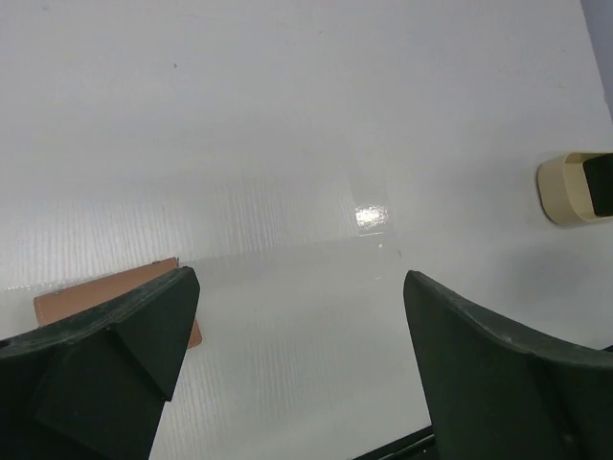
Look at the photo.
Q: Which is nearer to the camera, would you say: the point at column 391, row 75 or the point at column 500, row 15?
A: The point at column 391, row 75
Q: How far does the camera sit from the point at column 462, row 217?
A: Around 47.6 centimetres
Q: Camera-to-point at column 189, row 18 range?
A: Around 37.5 centimetres
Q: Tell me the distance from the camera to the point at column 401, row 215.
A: Around 43.7 centimetres
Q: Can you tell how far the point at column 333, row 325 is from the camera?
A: Around 38.1 centimetres
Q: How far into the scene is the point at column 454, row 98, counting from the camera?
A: Around 50.4 centimetres
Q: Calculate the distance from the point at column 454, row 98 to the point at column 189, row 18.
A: Around 34.8 centimetres
